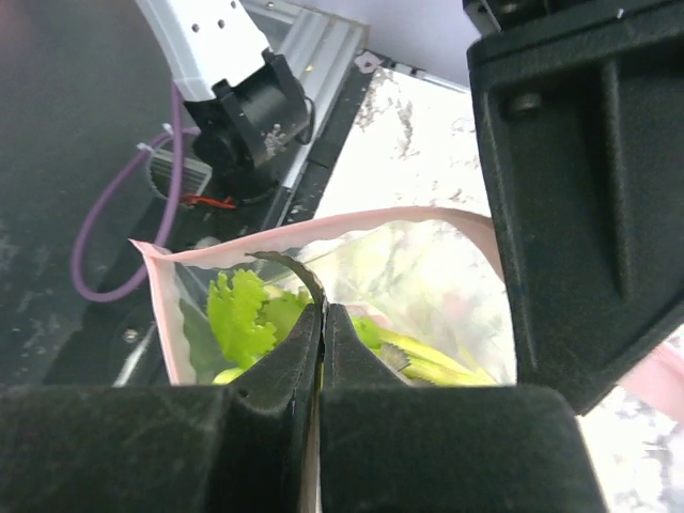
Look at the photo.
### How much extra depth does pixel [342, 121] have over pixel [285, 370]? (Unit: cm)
41.3 cm

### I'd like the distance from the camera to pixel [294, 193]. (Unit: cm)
44.9 cm

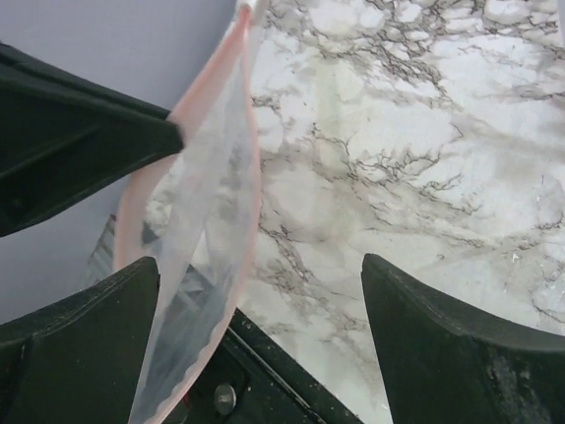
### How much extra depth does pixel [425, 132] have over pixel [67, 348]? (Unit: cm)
26.6 cm

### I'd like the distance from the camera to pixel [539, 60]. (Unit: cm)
30.9 cm

